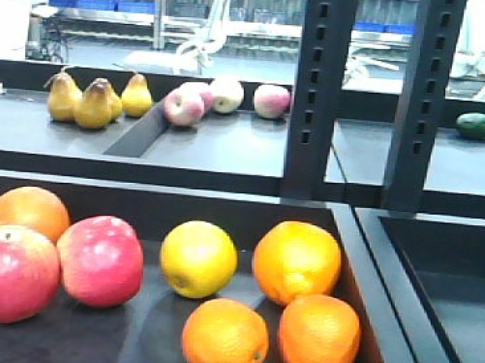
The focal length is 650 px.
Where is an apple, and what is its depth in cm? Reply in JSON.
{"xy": [8, 265], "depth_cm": 60.8}
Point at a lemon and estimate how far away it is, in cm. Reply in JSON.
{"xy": [196, 252], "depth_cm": 68.5}
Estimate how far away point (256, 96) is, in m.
1.52
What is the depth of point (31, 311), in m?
0.64
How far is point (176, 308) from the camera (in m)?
0.70
